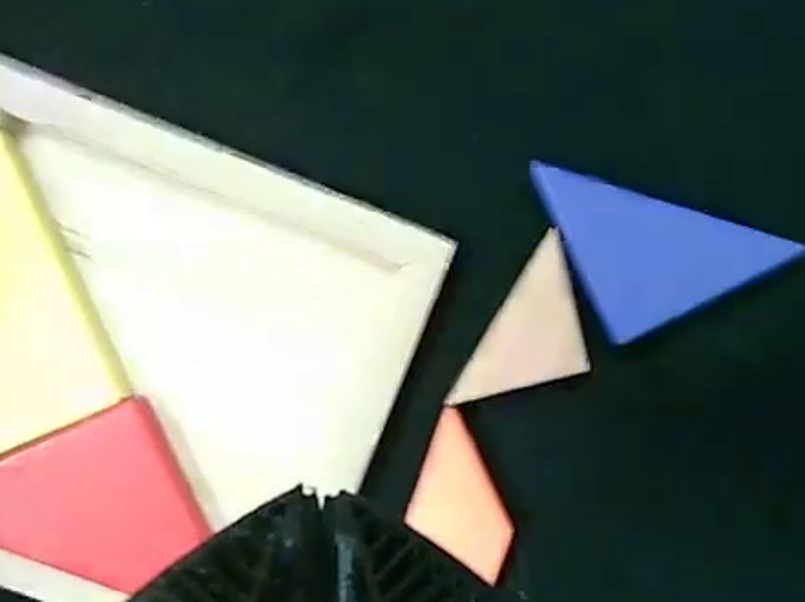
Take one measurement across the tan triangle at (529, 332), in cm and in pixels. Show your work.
Physical size ~ 2.7 cm
Edge pixels: (496, 312), (588, 368)
Size in pixels = sqrt((588 - 496)**2 + (368 - 312)**2) = 108 px
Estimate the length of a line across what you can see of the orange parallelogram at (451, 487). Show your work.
Physical size ~ 2.4 cm
Edge pixels: (419, 476), (507, 507)
Size in pixels = sqrt((507 - 419)**2 + (507 - 476)**2) = 93 px
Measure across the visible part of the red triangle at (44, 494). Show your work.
Physical size ~ 3.6 cm
Edge pixels: (23, 447), (81, 577)
Size in pixels = sqrt((81 - 23)**2 + (577 - 447)**2) = 142 px
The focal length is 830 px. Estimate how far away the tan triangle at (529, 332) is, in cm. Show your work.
Depth = focal length * physical size / size in pixels = 830 * 2.7 / 108 = 20.8 cm
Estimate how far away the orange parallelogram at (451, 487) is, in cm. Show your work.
Depth = focal length * physical size / size in pixels = 830 * 2.4 / 93 = 21.4 cm
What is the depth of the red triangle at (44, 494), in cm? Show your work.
Depth = focal length * physical size / size in pixels = 830 * 3.6 / 142 = 21.0 cm
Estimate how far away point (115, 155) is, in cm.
19.8
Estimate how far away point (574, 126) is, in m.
0.197
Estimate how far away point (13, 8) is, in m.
0.194
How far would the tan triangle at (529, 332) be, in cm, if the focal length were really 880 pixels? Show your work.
Depth = focal length * physical size / size in pixels = 880 * 2.7 / 108 = 22.0 cm
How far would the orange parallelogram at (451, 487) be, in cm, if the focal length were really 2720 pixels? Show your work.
Depth = focal length * physical size / size in pixels = 2720 * 2.4 / 93 = 70.2 cm
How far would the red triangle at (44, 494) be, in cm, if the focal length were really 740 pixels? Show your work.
Depth = focal length * physical size / size in pixels = 740 * 3.6 / 142 = 18.8 cm
